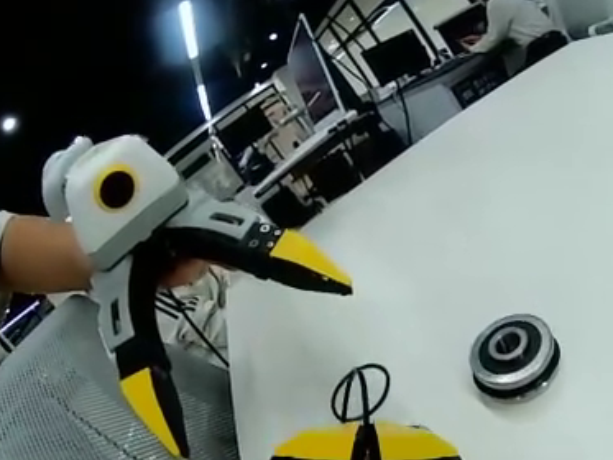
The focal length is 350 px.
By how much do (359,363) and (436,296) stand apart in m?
0.072

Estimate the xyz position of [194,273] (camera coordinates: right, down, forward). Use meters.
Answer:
(-0.086, 0.032, 0.257)

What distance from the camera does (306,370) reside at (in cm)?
25.5

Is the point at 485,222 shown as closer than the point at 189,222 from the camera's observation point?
No

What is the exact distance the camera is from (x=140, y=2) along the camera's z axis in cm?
240.2

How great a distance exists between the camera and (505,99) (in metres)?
0.571

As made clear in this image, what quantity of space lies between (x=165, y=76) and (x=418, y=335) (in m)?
4.345

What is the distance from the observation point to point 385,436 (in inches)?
3.42

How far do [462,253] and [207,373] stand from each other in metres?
0.276

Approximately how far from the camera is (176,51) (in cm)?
339.2

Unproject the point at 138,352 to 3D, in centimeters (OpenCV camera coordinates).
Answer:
(-8.9, 6.1, 15.8)

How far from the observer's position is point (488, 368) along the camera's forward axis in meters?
0.130

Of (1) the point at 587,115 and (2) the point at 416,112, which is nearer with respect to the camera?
(1) the point at 587,115

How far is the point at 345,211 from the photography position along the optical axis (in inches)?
22.04

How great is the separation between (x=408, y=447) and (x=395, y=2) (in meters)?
4.512

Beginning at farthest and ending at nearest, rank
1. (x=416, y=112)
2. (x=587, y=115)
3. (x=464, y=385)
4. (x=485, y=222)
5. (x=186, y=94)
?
(x=186, y=94) → (x=416, y=112) → (x=587, y=115) → (x=485, y=222) → (x=464, y=385)

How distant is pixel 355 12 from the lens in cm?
402.2

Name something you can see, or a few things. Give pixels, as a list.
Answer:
- rubber ring (362, 396)
